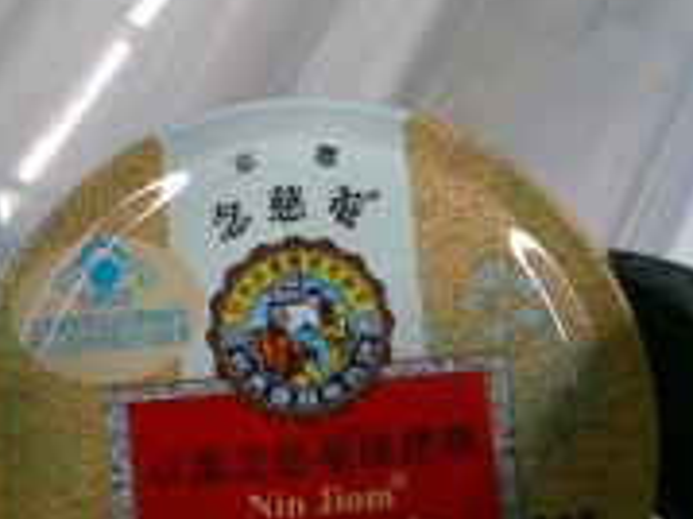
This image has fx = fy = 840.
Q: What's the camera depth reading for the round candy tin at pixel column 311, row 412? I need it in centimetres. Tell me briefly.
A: That's 7.9 centimetres.
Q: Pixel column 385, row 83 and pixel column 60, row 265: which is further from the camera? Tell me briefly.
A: Looks like pixel column 385, row 83.
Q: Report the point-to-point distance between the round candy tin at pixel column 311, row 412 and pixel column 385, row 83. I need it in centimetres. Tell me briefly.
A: Estimated: 18.6 centimetres.
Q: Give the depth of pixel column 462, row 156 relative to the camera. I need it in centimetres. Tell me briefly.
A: I'd say 8.2 centimetres.
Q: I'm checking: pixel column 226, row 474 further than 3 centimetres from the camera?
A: Yes.
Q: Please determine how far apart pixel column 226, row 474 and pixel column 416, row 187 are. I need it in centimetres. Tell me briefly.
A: About 3.2 centimetres, straight-line.
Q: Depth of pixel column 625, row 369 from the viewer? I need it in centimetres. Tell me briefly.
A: Estimated at 8.4 centimetres.
